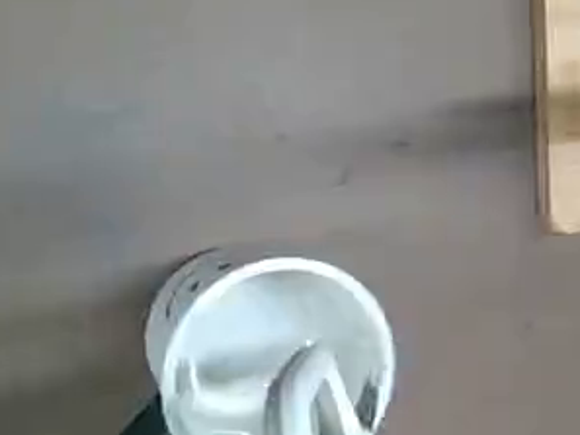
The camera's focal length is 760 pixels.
**Let me know the depth of the spot at (202, 133). (in millimetres) Format: JSON**
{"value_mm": 370}

**What depth would a depth sensor at the camera report for the spot at (497, 203), in millimetres? Format: JSON**
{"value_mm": 419}

**how far away is the spot at (323, 73) from the camera in this shot
(in millimetres) Format: JSON**
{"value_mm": 385}

**At what distance from the camera does the spot at (495, 410) appear, in millimetres? Format: JSON**
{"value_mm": 428}

**How far is the spot at (331, 133) from me, looking through this camera, in millimetres? Format: JSON**
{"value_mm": 388}

**i need the depth for the spot at (26, 67)
(in millimetres) Format: JSON**
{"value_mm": 347}

